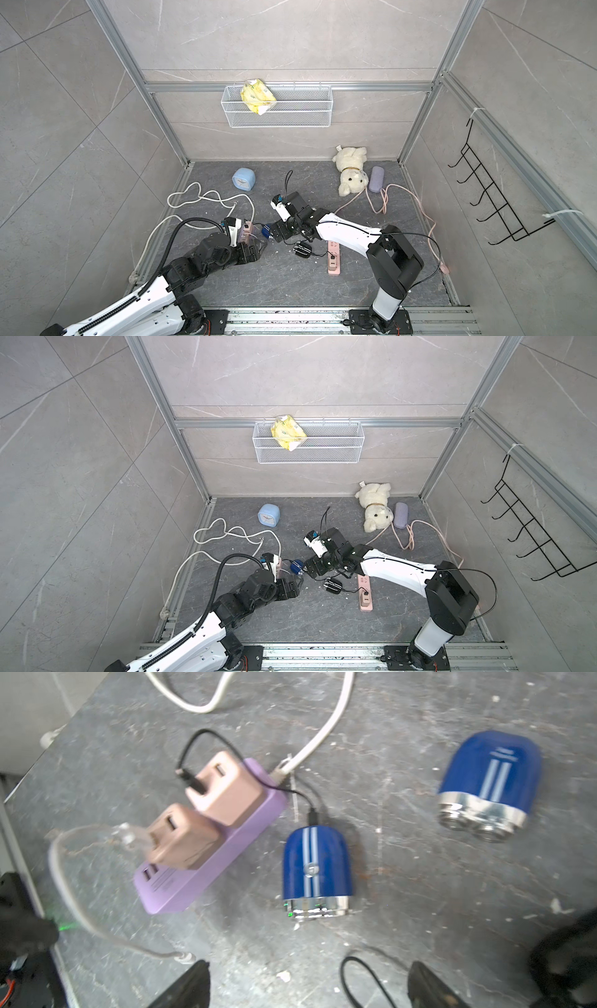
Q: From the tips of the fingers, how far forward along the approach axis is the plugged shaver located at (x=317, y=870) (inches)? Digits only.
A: 3.2
